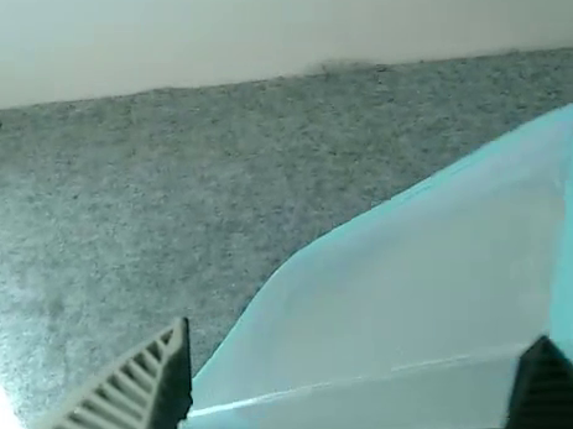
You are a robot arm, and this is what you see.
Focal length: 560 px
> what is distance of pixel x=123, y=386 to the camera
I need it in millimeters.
The depth of pixel x=123, y=386 is 97 mm.
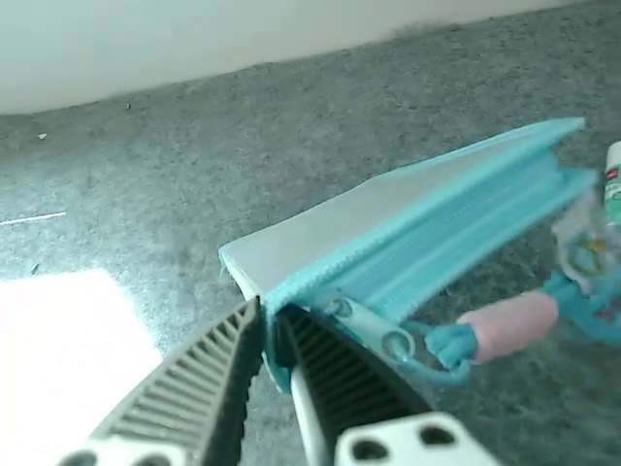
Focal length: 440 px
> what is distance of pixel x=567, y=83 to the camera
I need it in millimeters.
The depth of pixel x=567, y=83 is 324 mm.
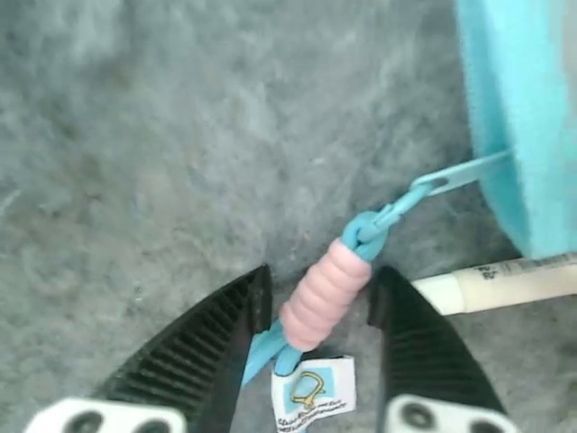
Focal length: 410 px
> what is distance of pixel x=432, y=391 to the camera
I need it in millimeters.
The depth of pixel x=432, y=391 is 83 mm.
